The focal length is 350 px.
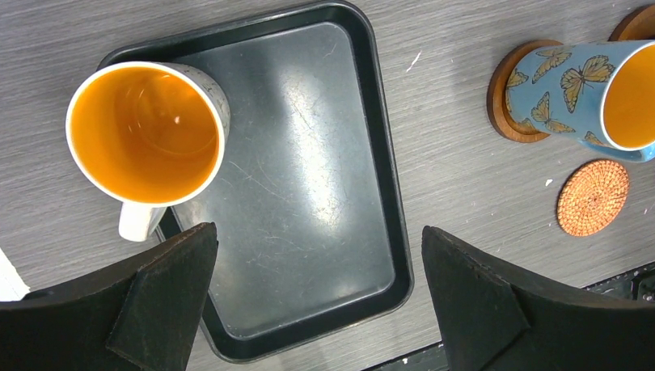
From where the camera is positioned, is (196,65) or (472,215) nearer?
(196,65)

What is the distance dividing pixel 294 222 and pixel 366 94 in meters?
0.153

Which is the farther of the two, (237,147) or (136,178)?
(237,147)

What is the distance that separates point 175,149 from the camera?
31.6cm

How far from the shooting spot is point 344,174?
14.68 inches

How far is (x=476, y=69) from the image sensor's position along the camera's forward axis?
0.369 meters

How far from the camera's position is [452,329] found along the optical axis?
114 mm

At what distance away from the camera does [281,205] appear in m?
0.368

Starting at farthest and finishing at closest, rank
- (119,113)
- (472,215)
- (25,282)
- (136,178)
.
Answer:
(472,215) > (25,282) > (119,113) > (136,178)

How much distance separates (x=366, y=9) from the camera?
32.5 centimetres

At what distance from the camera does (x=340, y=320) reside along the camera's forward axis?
415mm

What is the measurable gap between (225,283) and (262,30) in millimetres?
262

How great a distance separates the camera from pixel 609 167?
44.7 cm

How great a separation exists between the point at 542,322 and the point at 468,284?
3.4 centimetres

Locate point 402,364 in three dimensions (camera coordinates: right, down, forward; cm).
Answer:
(10.4, 24.9, 48.3)

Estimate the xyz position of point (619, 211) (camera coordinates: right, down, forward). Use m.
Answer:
(0.398, 0.035, 0.475)

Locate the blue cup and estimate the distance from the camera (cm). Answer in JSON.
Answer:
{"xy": [559, 90], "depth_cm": 30.2}

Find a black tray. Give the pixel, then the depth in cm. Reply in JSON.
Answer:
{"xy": [305, 195], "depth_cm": 37.0}

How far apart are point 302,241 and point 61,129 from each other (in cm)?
24.8
